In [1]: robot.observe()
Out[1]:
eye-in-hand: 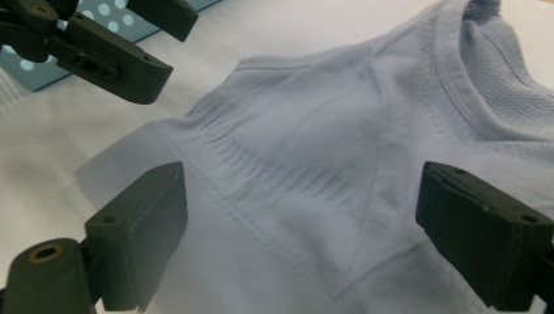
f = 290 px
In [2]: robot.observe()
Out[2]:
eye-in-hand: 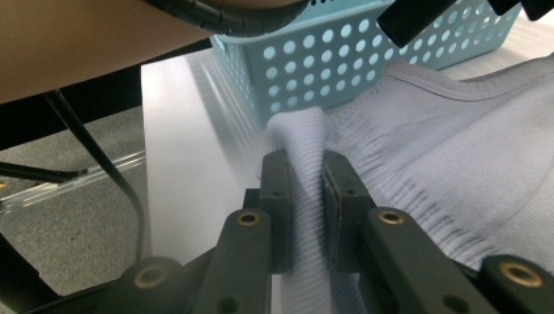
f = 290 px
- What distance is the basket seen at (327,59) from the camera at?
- Looking through the camera, the basket seen at (327,59) is about 21.9 centimeters away.
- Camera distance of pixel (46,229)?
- Pixel (46,229) is at a depth of 105.5 centimeters.
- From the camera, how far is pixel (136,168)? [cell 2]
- The z-distance from the camera to pixel (136,168) is 117.2 centimeters.
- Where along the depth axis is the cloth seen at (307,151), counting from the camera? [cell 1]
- The photo places the cloth seen at (307,151) at a depth of 16.8 centimeters.
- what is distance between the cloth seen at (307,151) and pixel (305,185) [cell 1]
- The actual distance between the cloth seen at (307,151) and pixel (305,185) is close to 2.0 centimeters.
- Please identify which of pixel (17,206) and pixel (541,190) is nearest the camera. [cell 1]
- Looking at pixel (17,206) and pixel (541,190), the camera sits closer to pixel (541,190).
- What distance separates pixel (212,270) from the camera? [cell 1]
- The distance from the camera to pixel (212,270) comes out to 14.2 centimeters.
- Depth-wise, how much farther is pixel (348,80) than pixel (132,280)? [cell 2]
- Along the viewing axis, pixel (348,80) lies beyond pixel (132,280) by 18.5 centimeters.
